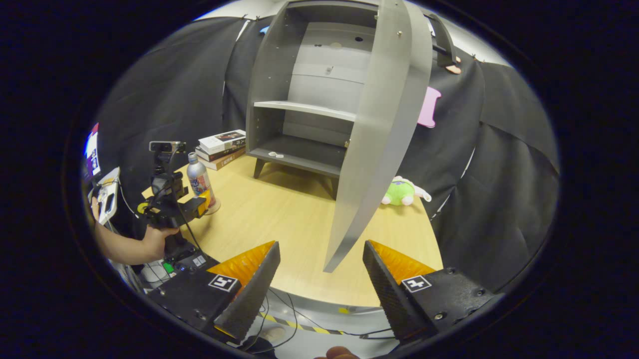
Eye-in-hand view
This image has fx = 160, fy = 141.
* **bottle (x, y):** (198, 178)
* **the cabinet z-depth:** 64.6 cm.
